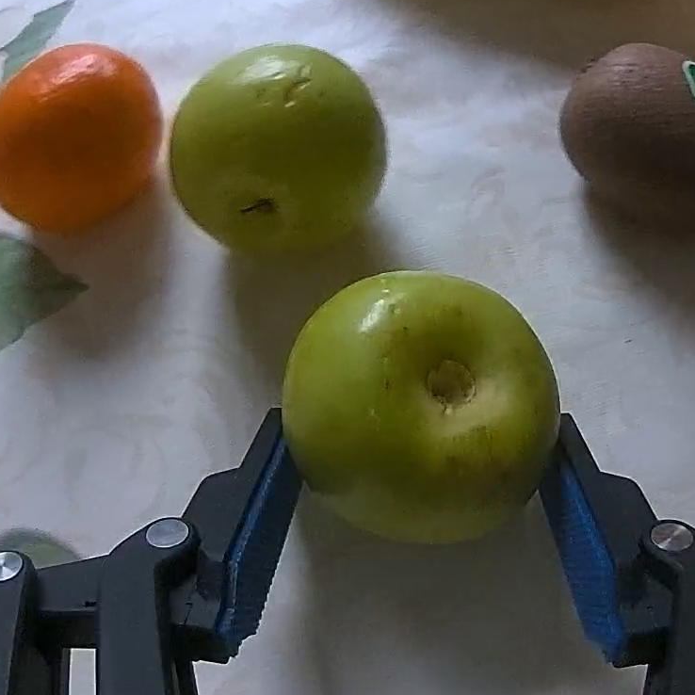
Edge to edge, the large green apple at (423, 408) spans 5 cm.
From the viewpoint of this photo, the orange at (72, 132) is 13 cm away.
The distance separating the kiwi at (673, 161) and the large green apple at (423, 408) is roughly 9 cm.
